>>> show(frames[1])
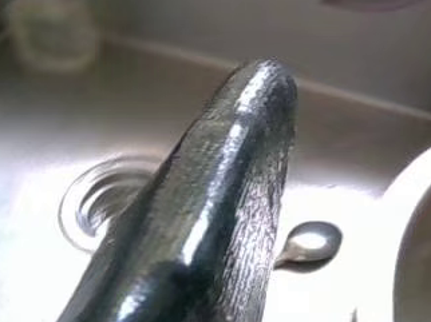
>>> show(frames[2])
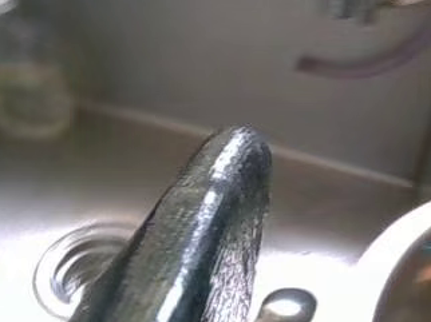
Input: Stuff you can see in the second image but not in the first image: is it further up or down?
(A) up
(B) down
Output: A
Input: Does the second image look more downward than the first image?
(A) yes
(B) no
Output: B
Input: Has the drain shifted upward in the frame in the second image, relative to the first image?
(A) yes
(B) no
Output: B
